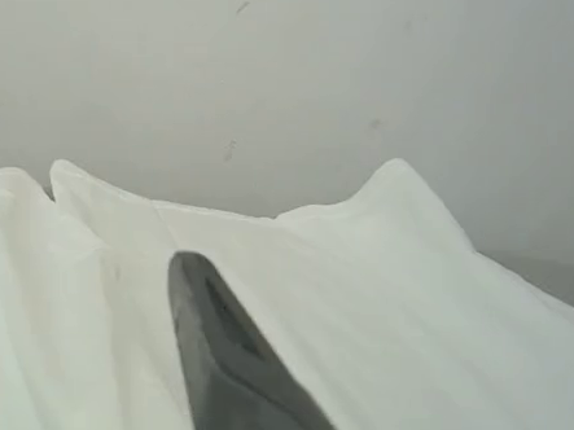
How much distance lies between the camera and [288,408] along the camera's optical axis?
82 millimetres

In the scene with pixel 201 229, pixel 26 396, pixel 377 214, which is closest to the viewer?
pixel 26 396

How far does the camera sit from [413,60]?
1.989ft

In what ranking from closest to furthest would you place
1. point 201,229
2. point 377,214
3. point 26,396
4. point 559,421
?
point 26,396 → point 559,421 → point 201,229 → point 377,214

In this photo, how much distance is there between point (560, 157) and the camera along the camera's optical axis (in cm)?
71.1

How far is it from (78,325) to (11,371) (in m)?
0.042

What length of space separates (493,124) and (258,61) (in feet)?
0.762

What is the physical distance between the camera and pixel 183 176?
0.607m

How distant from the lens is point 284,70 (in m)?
0.577

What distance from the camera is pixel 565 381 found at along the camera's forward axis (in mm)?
379

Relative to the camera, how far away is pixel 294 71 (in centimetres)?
58.0

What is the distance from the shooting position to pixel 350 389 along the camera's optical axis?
0.333 metres

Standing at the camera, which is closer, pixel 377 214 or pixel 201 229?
pixel 201 229

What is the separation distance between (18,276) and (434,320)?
234 millimetres

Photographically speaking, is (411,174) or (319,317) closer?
(319,317)

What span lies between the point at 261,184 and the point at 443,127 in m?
0.171

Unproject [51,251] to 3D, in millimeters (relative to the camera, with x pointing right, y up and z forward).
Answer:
(-130, -23, 346)

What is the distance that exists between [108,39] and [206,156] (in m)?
0.146

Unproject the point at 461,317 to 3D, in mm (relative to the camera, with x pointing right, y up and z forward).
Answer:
(93, -58, 412)

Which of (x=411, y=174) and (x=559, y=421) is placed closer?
(x=559, y=421)

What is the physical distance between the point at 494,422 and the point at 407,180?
211 mm

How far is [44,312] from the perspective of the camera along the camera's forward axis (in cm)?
29.3

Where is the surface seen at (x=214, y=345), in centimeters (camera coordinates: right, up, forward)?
(-1.0, -1.8, 9.1)
